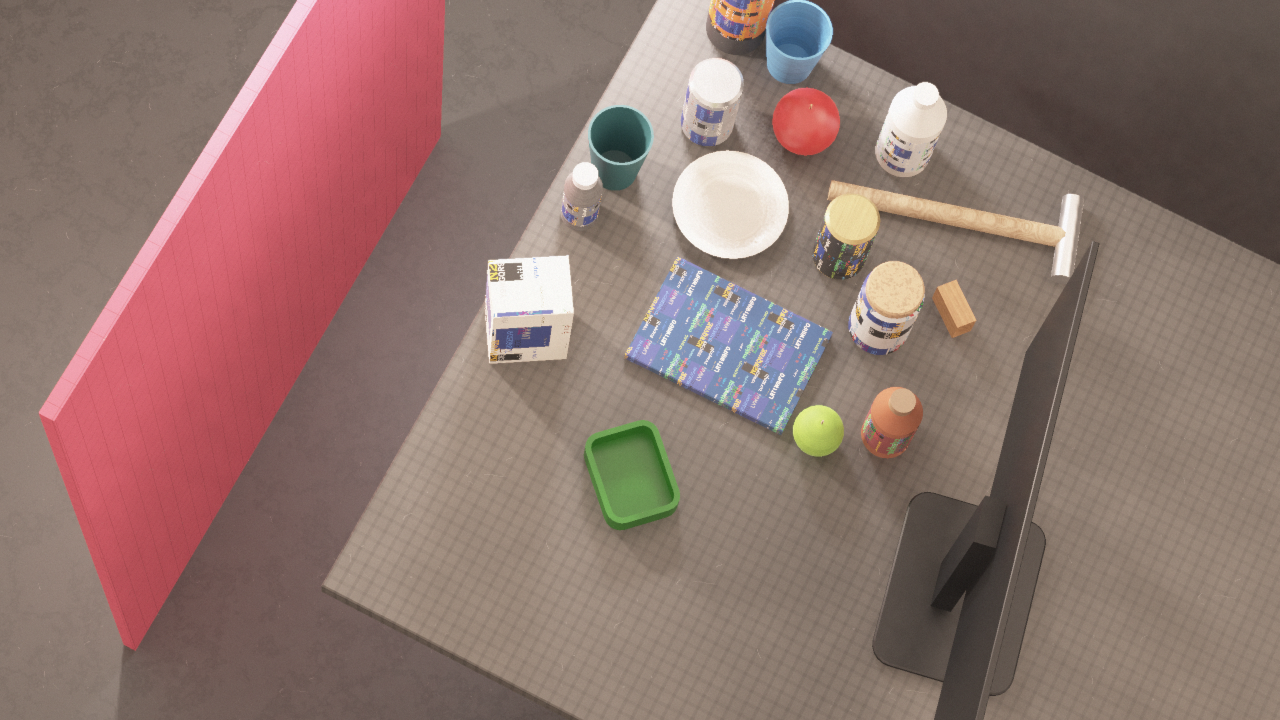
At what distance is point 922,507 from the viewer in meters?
3.390

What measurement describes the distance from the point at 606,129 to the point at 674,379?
12.57 inches

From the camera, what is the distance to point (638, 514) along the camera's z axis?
131.47 inches

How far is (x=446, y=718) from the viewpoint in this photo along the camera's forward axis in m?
4.174

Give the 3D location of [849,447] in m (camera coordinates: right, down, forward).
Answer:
(0.251, 0.105, 3.419)

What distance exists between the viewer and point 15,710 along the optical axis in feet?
13.544

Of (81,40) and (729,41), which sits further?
(81,40)

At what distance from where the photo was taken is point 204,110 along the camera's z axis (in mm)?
4473

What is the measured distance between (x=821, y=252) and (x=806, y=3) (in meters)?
0.316

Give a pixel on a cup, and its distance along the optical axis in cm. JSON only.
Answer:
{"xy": [796, 40], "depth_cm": 358.4}

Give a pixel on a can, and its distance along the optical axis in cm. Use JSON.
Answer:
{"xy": [712, 102], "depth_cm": 342.5}

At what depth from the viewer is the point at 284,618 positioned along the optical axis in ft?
13.800

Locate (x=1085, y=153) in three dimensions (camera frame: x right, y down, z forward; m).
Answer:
(0.631, -0.293, 4.041)

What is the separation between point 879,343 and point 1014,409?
196 millimetres

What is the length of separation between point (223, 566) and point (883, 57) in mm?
1224

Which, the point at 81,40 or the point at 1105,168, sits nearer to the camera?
the point at 1105,168

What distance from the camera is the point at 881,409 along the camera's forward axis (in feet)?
10.936

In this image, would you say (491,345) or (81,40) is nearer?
(491,345)

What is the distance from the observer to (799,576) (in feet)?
11.022
